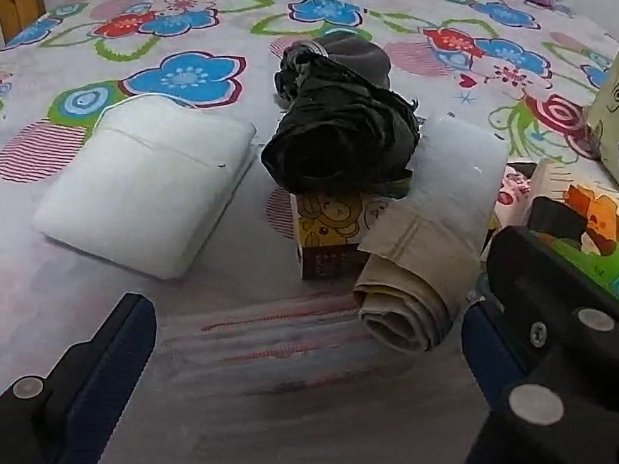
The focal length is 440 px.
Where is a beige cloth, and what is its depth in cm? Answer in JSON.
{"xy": [417, 275], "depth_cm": 10.7}
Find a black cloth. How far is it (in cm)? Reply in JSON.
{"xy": [346, 132], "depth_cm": 13.3}
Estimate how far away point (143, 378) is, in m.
0.124
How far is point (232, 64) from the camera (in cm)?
29.6
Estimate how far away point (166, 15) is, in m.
0.383
